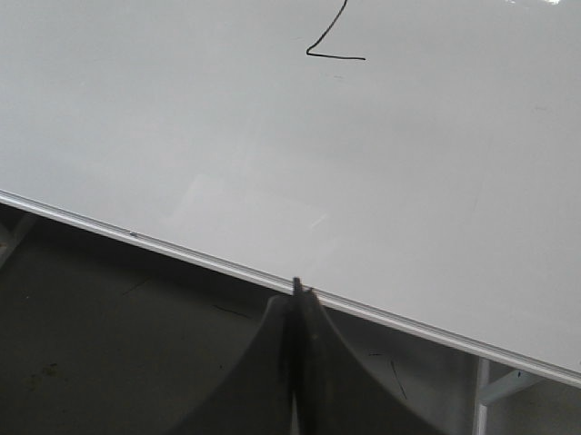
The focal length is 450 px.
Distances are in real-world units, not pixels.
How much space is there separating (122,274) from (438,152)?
3.541ft

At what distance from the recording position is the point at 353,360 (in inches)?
3.24

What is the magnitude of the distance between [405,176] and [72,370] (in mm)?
1054

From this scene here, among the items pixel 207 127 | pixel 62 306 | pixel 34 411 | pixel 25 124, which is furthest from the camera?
pixel 62 306

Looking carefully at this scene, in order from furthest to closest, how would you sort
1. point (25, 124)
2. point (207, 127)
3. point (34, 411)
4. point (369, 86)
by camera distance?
1. point (34, 411)
2. point (25, 124)
3. point (207, 127)
4. point (369, 86)

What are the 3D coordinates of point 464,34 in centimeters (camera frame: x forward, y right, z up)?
(36.3, 14.1, 14.8)

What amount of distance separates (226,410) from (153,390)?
1.170m

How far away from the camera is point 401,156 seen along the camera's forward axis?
41.9cm

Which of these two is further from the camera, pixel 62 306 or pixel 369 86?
pixel 62 306

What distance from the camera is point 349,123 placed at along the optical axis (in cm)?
41.8

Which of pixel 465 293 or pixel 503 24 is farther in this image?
pixel 465 293

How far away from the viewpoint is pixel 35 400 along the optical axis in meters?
1.093

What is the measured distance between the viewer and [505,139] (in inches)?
15.32

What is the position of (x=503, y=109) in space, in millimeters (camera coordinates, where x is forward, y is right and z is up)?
(379, 179, 91)

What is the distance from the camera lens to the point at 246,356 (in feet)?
0.276

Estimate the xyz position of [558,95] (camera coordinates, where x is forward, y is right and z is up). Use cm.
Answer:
(36.5, 21.7, 9.9)

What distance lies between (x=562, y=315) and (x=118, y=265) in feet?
3.708

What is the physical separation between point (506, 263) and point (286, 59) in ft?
0.938

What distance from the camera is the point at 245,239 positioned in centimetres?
50.2

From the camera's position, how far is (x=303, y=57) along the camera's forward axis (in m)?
0.403

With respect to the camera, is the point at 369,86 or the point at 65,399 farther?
the point at 65,399

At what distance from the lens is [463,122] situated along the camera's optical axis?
0.392 metres

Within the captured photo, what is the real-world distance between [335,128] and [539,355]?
0.317 metres
